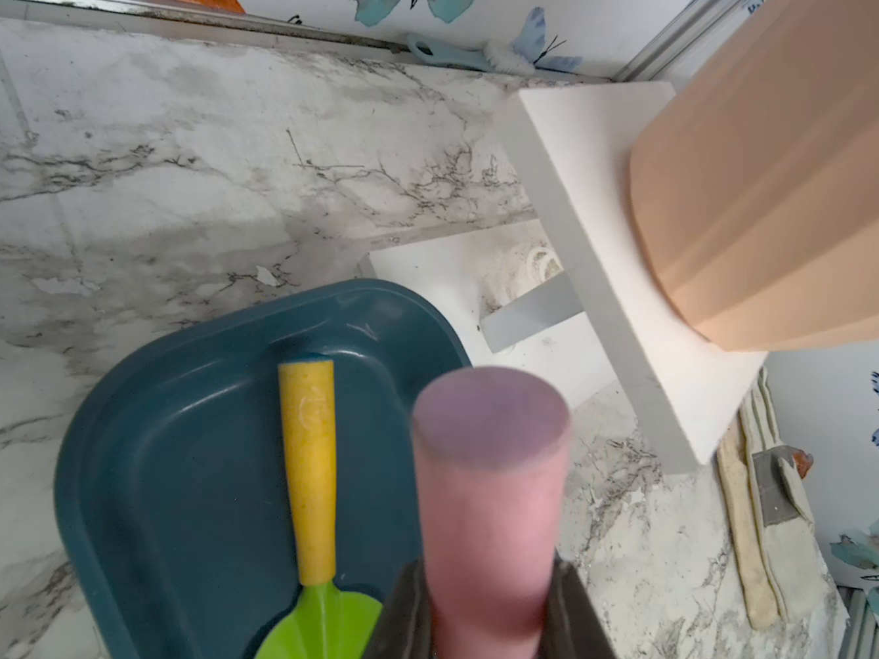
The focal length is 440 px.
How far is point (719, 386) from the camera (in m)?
0.197
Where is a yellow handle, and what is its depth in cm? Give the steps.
Location: (306, 379)
Endpoints: (286, 474), (335, 471)
Size in the image = √((335 - 286)² + (474 - 471)²) = 49 px
Actual size ≈ 2.3 cm
Distance from the camera = focal length × actual size / size in the image = 440 × 2.3 / 49 = 20.7 cm
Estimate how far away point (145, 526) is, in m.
0.190
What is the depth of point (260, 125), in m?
0.275
